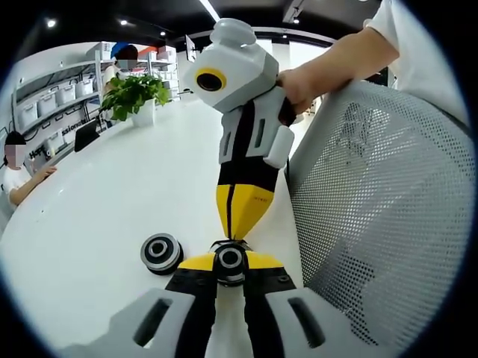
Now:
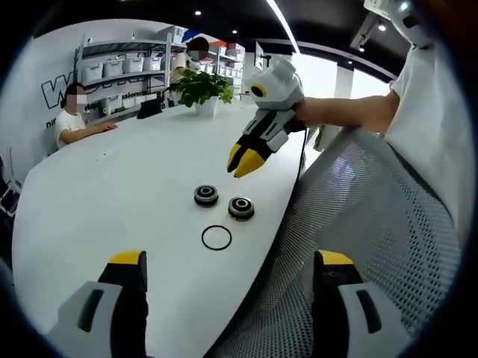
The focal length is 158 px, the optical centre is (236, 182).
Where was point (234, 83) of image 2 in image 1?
[170, 87]
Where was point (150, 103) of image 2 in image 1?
[85, 129]
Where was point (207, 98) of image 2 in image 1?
[141, 104]
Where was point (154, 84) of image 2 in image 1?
[91, 110]
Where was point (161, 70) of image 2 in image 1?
[94, 92]
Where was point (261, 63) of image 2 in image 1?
[193, 56]
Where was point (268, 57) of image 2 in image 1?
[200, 48]
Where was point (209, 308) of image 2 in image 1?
out of view
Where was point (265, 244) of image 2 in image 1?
hidden
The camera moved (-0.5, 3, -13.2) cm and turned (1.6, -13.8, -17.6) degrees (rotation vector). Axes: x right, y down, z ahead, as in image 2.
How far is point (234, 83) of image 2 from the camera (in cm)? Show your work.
In image 1: (170, 87)
Lens distortion: too large to triangulate
Depth ~ 384.9 cm
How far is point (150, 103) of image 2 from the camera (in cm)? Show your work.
In image 1: (85, 129)
Lens distortion: too large to triangulate
Depth ~ 88.6 cm
